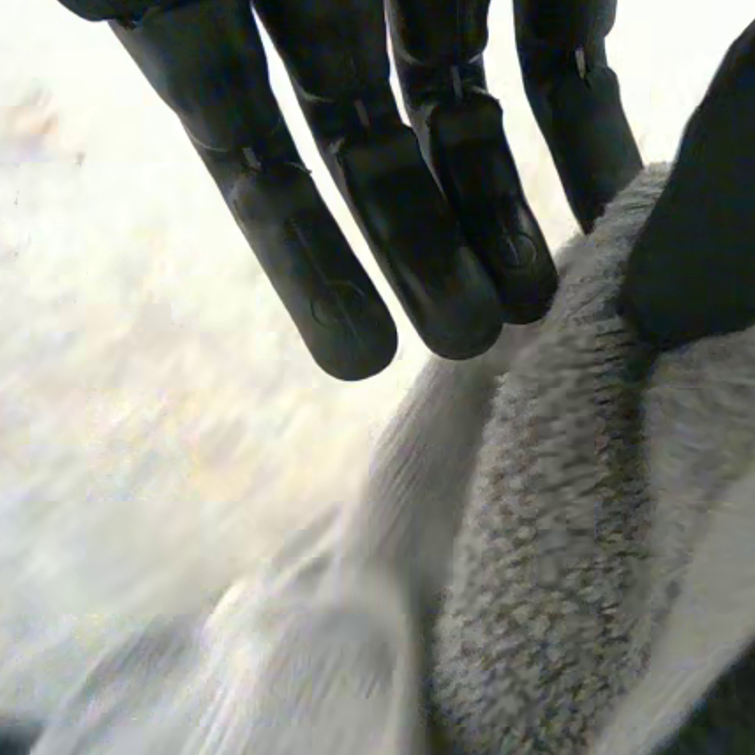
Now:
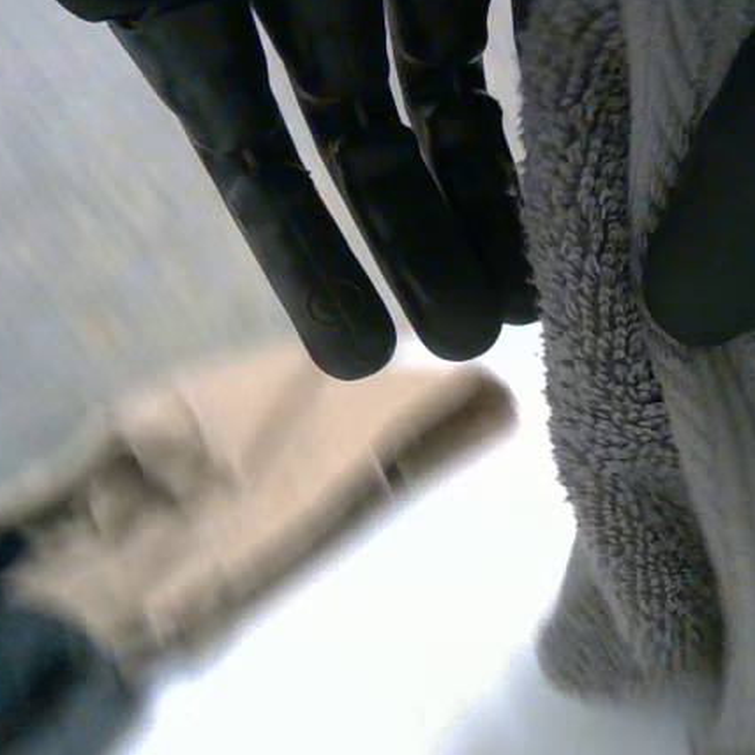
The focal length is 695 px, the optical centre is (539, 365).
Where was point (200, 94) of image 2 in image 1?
on the gripper
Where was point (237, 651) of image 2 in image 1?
out of view
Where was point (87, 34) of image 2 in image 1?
[189, 153]
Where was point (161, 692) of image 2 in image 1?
out of view
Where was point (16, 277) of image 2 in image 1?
[127, 431]
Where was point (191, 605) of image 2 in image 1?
out of view
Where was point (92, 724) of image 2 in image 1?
out of view
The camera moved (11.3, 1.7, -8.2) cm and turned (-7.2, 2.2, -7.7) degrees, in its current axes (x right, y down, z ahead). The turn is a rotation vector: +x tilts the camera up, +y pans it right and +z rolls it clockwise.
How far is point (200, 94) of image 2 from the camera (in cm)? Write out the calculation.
Same point in image 1: it moves with the camera, so can't triangulate
Depth ≈ 10.8 cm
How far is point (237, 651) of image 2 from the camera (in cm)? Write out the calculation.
Same point in image 1: out of view, so can't triangulate
Depth ≈ 29.6 cm
